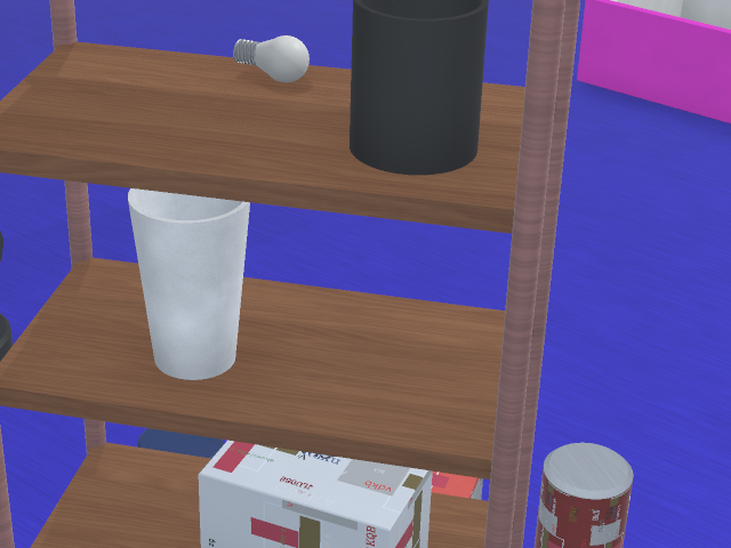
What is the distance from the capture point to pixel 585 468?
1.091 metres

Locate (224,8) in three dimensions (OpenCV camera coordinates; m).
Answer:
(-0.219, -0.413, 2.284)

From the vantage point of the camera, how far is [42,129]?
0.774 m

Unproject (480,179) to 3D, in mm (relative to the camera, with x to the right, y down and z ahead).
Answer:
(57, -47, 736)

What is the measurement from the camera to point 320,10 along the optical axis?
2286mm

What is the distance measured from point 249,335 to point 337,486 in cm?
10.5

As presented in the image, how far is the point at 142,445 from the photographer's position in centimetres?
114.4

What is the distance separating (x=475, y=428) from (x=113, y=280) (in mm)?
268

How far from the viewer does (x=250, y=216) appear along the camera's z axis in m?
1.685

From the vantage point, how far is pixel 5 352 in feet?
4.542

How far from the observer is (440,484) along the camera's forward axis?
3.744 feet

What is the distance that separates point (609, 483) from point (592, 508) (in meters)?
0.022

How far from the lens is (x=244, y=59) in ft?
2.750

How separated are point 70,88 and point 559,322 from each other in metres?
0.786

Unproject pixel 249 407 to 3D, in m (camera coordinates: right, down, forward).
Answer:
(-0.065, 0.074, 0.818)

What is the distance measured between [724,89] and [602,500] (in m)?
0.972

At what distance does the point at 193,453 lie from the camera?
1.137 m
